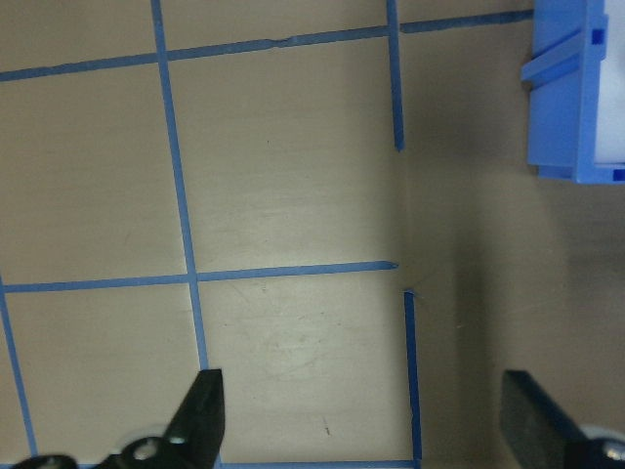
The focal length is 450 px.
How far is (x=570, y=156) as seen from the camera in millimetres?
361

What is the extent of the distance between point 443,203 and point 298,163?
0.518ft

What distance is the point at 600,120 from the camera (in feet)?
1.393

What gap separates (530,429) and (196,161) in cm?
43.5

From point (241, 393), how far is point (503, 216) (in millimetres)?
352

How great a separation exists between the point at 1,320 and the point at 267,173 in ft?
1.231

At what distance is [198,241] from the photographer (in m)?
0.504

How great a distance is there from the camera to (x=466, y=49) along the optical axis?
1.456 ft

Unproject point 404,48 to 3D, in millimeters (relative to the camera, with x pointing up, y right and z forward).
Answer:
(186, 88, 449)

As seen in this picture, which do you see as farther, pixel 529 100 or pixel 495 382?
pixel 495 382

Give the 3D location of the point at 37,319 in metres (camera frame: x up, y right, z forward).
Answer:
(-0.101, -0.334, 0.540)

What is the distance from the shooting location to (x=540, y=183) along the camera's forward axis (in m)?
0.457

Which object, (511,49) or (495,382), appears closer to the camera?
(511,49)

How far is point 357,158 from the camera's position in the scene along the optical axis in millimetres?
471

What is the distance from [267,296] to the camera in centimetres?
50.6

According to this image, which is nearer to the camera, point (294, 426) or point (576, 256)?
point (576, 256)

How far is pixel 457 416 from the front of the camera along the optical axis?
50.6 cm

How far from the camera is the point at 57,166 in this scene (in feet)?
1.661

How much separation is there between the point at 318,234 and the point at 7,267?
37.3 cm

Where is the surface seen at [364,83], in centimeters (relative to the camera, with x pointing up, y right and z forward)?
(15.4, 4.9, 45.9)

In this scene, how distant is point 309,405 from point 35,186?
400mm
